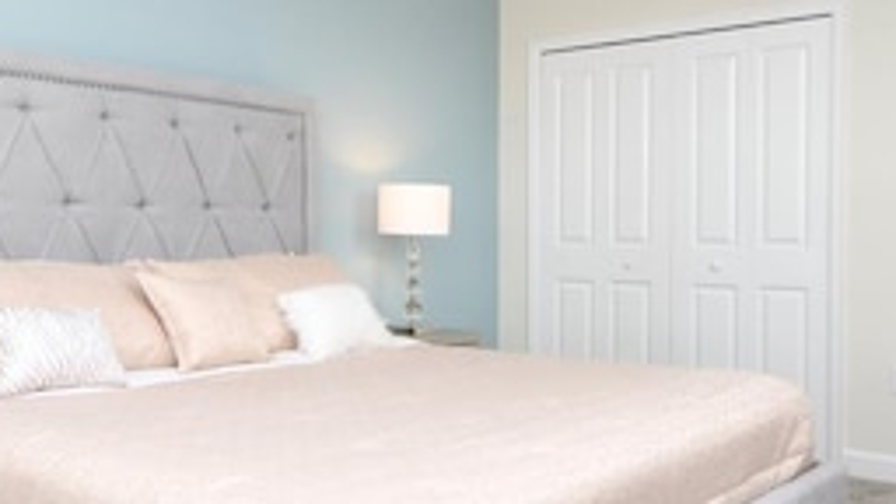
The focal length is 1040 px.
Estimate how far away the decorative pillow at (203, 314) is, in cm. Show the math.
Edge pixels: (135, 274), (272, 351)
Real size ≈ 46.8 cm
Apparent size = √((272 - 135)² + (351 - 274)²) = 157 px
Depth = focal length × real size / apparent size = 1040 × 46.8 / 157 = 310.0 cm
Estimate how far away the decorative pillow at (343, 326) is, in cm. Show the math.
Edge pixels: (289, 329), (376, 309)
Real size ≈ 29.5 cm
Apparent size = √((376 - 289)² + (329 - 309)²) = 89 px
Depth = focal length × real size / apparent size = 1040 × 29.5 / 89 = 344.7 cm
